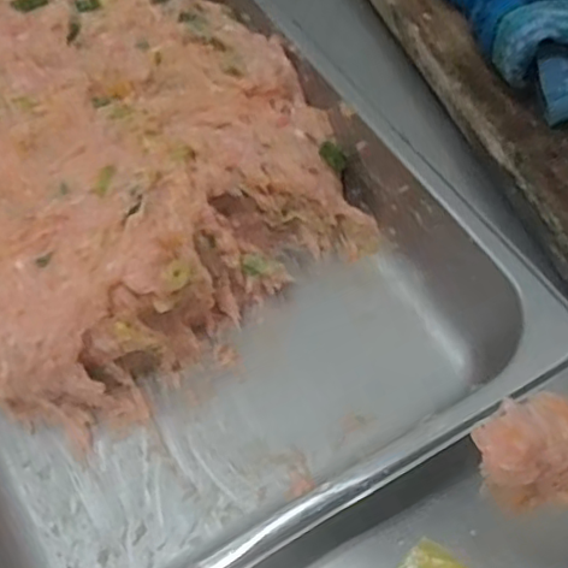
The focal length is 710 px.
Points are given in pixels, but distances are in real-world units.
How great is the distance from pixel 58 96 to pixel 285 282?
0.17m

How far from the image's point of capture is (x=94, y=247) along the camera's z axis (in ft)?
1.29

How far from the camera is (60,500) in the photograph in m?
0.38

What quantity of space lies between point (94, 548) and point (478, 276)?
0.24 metres

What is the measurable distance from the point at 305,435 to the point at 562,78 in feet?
0.83

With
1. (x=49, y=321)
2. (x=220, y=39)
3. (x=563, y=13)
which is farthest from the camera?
(x=220, y=39)

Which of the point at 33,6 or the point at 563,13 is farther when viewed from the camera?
the point at 33,6

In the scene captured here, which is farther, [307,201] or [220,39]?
[220,39]

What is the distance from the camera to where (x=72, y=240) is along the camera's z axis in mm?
395

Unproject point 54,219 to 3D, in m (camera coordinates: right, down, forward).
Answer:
(-0.122, -0.030, 0.404)

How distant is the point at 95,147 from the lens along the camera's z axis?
1.404 ft

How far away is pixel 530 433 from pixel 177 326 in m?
0.24

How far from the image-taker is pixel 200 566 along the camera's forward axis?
283 millimetres

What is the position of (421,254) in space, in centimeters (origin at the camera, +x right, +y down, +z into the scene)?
(7.8, -1.4, 40.3)

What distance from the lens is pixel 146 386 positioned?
1.343 feet

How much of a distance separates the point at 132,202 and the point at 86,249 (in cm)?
3.6

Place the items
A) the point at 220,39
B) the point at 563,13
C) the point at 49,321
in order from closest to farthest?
the point at 49,321, the point at 563,13, the point at 220,39

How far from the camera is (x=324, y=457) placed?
0.36 meters

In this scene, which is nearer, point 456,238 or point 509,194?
point 456,238

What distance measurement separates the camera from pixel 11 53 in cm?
47.9

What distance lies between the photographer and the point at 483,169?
0.47 m

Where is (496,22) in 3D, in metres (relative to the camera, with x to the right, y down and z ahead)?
(0.124, -0.146, 0.439)

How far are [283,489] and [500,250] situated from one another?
0.16m
